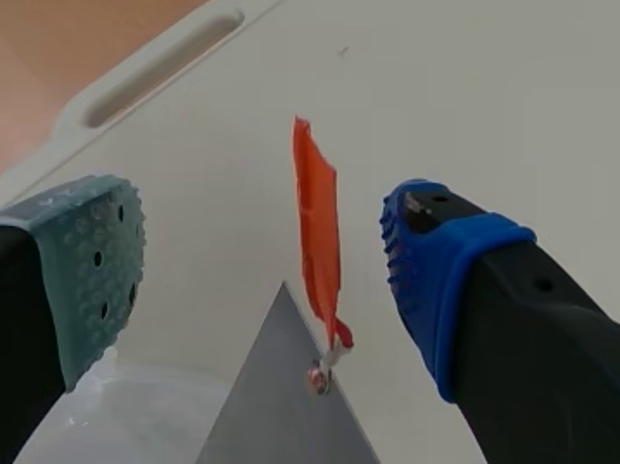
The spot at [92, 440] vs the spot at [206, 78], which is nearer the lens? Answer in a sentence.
Of the spot at [92, 440] and the spot at [206, 78], the shallower in depth is the spot at [92, 440].
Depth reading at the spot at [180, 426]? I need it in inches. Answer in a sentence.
The camera is separated from the spot at [180, 426] by 10.5 inches.
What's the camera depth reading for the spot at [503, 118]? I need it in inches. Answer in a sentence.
Judging by eye, the spot at [503, 118] is 11.8 inches from the camera.
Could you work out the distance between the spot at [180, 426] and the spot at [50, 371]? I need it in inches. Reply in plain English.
Straight-line distance, the spot at [180, 426] to the spot at [50, 371]: 7.4 inches.
